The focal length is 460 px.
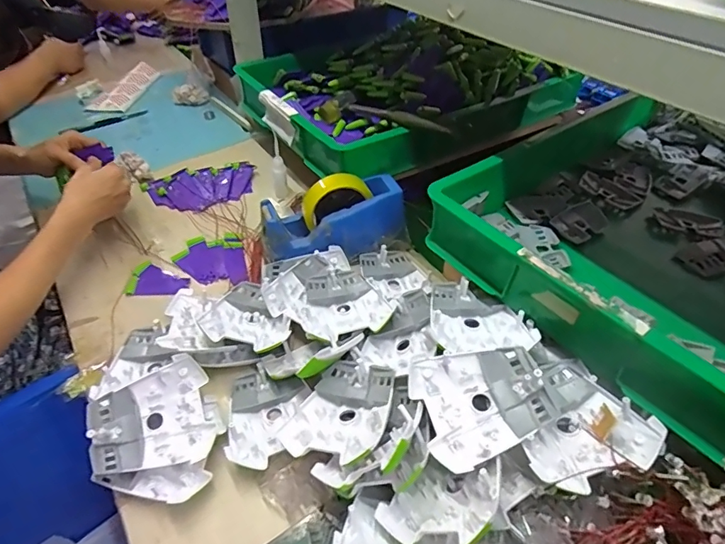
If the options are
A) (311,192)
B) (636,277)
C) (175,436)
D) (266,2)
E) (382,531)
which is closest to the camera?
(382,531)

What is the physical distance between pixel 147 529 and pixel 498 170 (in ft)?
1.682

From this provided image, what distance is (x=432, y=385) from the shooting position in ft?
1.367

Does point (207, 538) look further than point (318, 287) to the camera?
No

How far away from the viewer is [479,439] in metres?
0.389

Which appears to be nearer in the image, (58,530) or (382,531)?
(382,531)

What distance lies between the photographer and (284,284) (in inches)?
21.46

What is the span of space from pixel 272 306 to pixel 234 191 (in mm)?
321

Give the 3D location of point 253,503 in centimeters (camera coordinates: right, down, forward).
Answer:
(-10.0, 21.1, 42.1)

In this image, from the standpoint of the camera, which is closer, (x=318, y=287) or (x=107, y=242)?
(x=318, y=287)

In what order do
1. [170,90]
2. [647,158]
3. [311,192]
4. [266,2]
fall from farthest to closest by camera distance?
1. [170,90]
2. [266,2]
3. [647,158]
4. [311,192]

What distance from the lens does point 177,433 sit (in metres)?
0.444

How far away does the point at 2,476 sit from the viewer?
1.849 feet

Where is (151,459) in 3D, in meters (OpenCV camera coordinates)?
(-0.198, 0.174, 0.426)

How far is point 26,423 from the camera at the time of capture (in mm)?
533

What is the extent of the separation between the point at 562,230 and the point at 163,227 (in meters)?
0.595

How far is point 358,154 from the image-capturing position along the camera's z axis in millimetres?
634

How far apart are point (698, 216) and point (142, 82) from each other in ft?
3.796

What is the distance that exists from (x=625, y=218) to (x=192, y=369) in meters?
0.545

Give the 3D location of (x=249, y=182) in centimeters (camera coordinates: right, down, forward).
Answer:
(-19.7, -15.6, 78.3)

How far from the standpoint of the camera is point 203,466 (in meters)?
0.429

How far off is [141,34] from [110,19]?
87 millimetres

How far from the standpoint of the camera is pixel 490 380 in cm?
41.2
